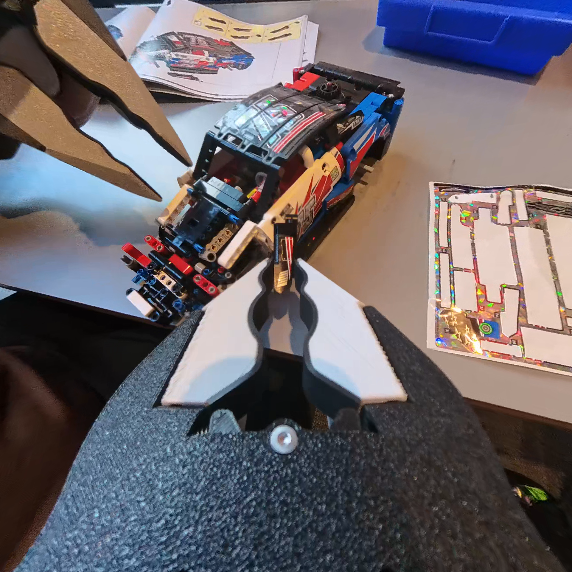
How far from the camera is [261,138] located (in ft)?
0.570

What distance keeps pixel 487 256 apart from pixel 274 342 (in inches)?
7.20

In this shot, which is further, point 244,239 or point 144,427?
point 244,239

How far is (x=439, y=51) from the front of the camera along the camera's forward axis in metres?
0.296

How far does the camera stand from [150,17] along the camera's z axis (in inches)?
15.06

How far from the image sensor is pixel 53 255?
0.241m

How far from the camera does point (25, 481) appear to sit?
0.527 feet

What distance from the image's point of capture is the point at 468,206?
212mm

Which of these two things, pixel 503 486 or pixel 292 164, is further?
pixel 292 164

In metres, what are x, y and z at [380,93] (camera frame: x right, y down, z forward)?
(0.088, -0.179, 0.223)

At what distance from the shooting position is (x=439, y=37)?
0.281 meters

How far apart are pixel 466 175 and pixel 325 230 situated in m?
0.149

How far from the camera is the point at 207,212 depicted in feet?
0.582

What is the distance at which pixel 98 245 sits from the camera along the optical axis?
0.790ft

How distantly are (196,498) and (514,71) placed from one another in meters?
0.465

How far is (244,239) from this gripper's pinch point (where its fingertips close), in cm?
3.9

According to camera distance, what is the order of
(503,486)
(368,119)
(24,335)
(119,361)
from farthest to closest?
1. (24,335)
2. (119,361)
3. (368,119)
4. (503,486)

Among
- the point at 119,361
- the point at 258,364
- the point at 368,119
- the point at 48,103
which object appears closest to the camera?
the point at 258,364

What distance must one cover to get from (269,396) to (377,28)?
0.510 m

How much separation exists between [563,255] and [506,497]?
0.231 meters

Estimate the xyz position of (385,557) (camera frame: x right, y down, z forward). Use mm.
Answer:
(15, 42, 37)

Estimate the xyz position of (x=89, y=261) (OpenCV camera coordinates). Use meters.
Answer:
(-0.191, -0.024, 0.234)

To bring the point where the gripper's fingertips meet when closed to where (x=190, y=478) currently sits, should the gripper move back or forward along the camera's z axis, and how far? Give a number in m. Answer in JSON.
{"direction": "back", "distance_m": 0.107}

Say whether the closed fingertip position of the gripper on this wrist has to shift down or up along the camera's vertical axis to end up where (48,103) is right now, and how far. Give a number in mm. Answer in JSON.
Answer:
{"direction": "up", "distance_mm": 92}

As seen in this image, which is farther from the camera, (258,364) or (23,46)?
(23,46)

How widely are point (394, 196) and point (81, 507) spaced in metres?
0.263

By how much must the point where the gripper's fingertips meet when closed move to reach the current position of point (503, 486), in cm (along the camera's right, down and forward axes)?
(4.4, 5.4, -10.4)
